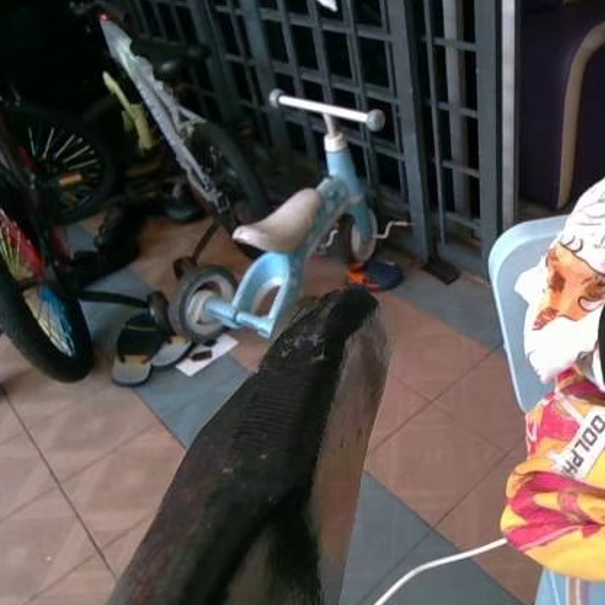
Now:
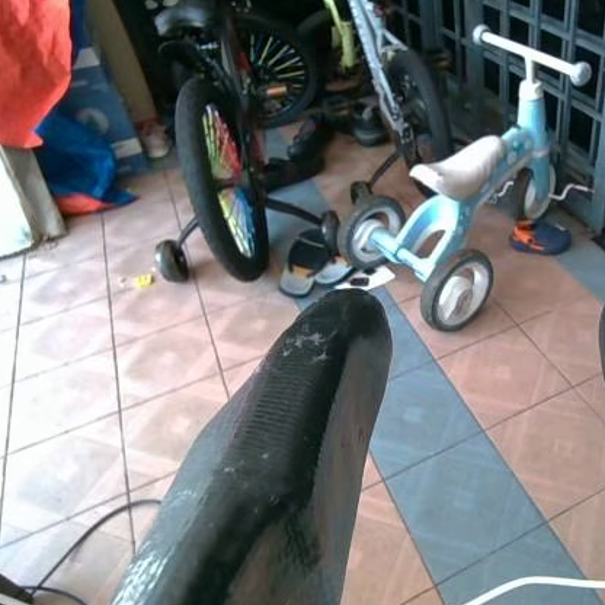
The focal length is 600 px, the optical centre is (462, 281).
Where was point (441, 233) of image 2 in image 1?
[276, 288]
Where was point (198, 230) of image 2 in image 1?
[3, 339]
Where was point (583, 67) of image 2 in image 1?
[377, 114]
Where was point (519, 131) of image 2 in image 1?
[332, 181]
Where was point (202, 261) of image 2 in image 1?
[12, 374]
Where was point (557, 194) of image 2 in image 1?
[381, 233]
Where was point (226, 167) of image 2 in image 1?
[25, 265]
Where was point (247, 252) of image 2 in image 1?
[68, 351]
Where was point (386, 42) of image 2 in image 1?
[183, 118]
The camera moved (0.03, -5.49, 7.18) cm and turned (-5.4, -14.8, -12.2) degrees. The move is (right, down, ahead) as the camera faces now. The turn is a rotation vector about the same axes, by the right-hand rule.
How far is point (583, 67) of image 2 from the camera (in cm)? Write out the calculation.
In image 1: (377, 114)
Lens distortion: small
With the camera's turn undone = (377, 114) rotated by (5.4, 14.8, 12.2) degrees = (577, 52)
Parallax in y = 52 − 67 = -15 px
Pixels from centre = 52 − 281 = -229 px
Depth = (focal length × move down − pixels from centre × move ahead) ÷ parallax = (600 × (-5.49) − (-229) × 7.18) ÷ (-15) = (-3294 − (-1644.22)) ÷ (-15) = -1649.78 ÷ (-15) = 110.0 cm
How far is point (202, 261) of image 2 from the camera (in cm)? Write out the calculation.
In image 1: (12, 374)
Lens distortion: small
With the camera's turn undone = (12, 374) rotated by (5.4, 14.8, 12.2) degrees = (217, 240)
Parallax in y = 240 − 261 = -21 px
Pixels from centre = 240 − 281 = -41 px
Depth = (focal length × move down − pixels from centre × move ahead) ÷ parallax = (600 × (-5.49) − (-41) × 7.18) ÷ (-21) = (-3294 − (-294.38)) ÷ (-21) = -2999.62 ÷ (-21) = 142.8 cm
